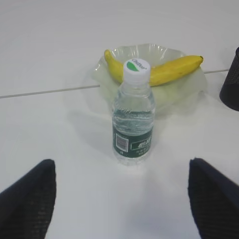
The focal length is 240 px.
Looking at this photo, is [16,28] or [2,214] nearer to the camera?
[2,214]

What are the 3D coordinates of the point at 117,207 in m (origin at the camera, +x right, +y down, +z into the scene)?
(-0.002, 0.122, 0.346)

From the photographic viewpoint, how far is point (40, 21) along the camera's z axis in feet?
2.307

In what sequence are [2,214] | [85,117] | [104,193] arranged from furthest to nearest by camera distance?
1. [85,117]
2. [104,193]
3. [2,214]

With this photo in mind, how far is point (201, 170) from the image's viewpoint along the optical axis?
0.104 m

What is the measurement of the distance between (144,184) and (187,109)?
0.612 feet

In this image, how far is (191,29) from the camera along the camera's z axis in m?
0.694

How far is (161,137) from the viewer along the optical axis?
431mm

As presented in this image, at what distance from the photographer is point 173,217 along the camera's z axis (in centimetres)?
33.9

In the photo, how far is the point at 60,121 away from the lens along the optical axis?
45.0cm

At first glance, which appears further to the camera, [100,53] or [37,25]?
[37,25]

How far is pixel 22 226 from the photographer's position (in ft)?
0.277

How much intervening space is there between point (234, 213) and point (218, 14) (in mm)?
812

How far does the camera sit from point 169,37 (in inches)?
26.07

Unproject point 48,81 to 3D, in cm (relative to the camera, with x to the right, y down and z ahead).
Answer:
(-15.3, -8.1, 52.5)

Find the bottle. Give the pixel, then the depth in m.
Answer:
(132, 119), 0.315 m

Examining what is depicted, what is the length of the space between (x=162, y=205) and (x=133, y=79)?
186 mm

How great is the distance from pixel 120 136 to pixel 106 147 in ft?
0.263
